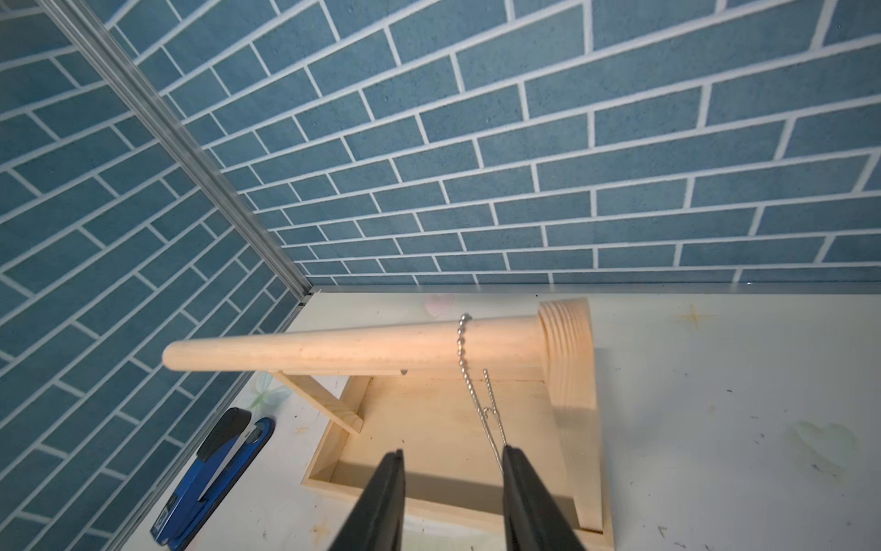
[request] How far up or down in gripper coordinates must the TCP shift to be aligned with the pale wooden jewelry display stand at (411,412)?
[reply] 8.7 inches down
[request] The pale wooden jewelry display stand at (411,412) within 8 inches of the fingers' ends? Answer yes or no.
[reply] no
